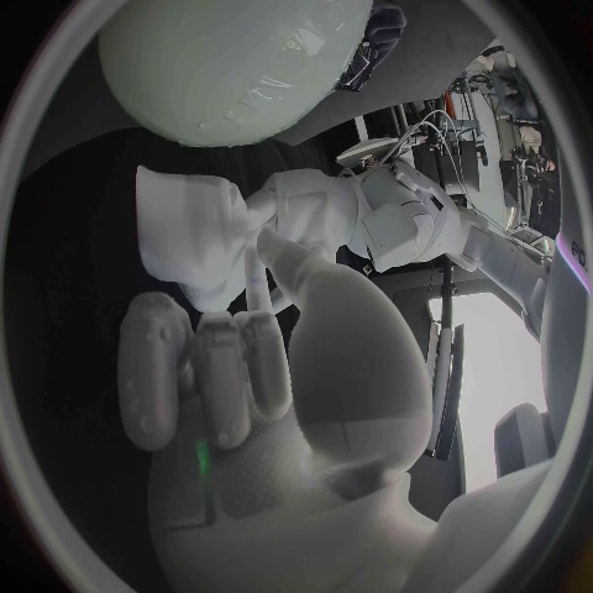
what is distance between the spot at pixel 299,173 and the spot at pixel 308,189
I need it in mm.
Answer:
20 mm
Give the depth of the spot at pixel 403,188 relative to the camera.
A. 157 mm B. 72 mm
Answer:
A. 157 mm
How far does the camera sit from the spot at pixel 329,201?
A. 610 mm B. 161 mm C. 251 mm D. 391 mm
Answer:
B. 161 mm
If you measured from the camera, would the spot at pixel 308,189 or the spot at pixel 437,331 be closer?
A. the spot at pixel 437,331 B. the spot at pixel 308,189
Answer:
B. the spot at pixel 308,189
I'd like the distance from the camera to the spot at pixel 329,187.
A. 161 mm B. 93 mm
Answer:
A. 161 mm
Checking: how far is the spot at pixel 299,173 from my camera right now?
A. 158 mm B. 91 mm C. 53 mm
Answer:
A. 158 mm
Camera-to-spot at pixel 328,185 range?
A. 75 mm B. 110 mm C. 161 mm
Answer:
C. 161 mm
